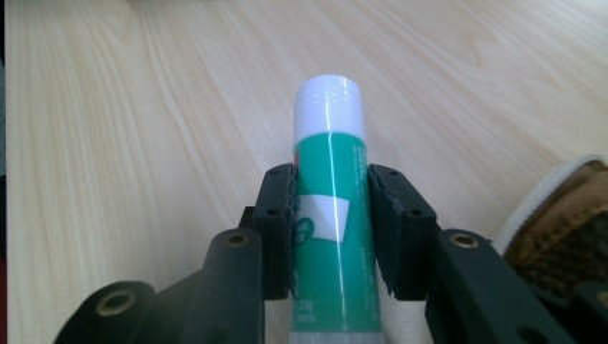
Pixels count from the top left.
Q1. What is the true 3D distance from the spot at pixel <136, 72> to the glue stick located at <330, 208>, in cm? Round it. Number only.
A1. 16

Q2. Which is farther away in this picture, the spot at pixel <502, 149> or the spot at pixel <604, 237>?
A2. spot at pixel <502, 149>

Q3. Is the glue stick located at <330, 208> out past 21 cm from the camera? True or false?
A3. false

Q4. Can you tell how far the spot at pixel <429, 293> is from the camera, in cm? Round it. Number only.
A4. 7

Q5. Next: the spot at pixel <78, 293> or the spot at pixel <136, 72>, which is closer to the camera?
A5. spot at pixel <78, 293>

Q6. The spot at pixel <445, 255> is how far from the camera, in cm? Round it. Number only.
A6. 6

